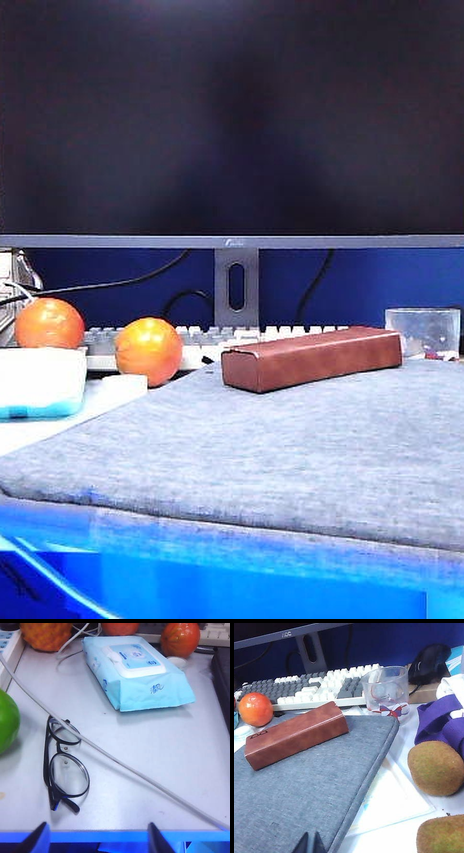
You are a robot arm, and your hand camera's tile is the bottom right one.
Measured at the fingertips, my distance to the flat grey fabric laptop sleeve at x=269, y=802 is 0.210 m.
